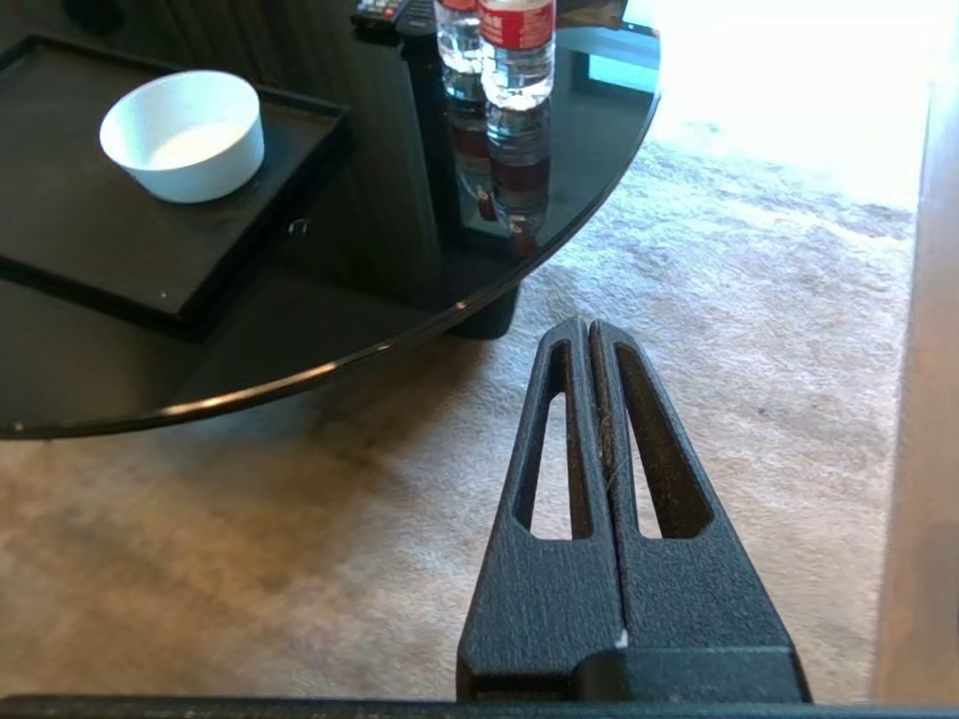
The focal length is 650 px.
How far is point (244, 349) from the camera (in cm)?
44.1
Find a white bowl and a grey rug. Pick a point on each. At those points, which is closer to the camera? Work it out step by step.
White bowl: pixel (182, 136), depth ≈ 54.7 cm
Grey rug: pixel (231, 555), depth ≈ 79.8 cm
Compare the depths: 54.7 < 79.8
Closer to the camera: white bowl
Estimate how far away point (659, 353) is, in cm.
97.1
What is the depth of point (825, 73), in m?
1.330
